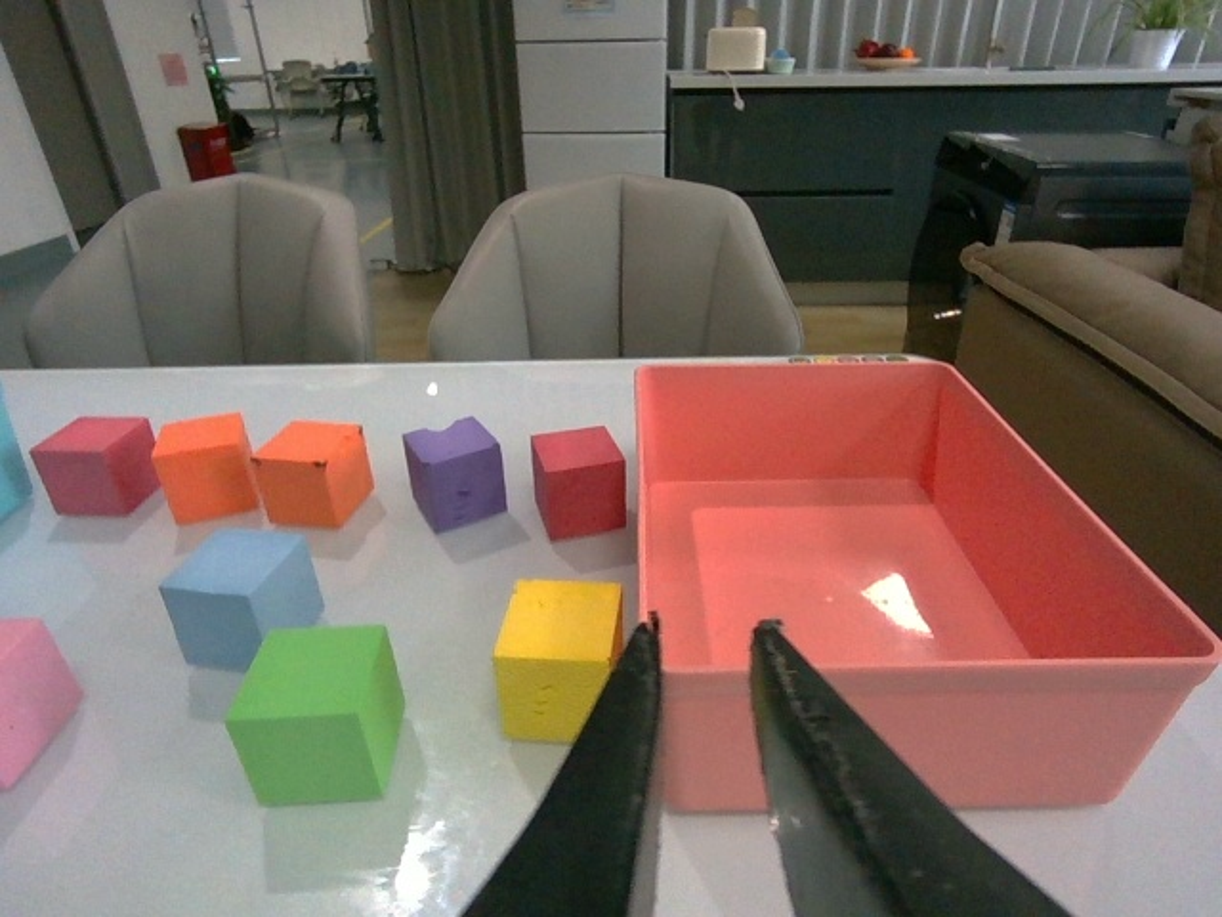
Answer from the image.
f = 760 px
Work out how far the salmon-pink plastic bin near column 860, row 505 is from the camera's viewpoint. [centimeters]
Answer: 59.8 cm
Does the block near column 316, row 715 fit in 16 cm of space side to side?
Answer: yes
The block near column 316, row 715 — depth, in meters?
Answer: 0.348 m
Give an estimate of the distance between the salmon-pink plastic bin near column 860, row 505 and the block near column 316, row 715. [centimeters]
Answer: 42.4 cm
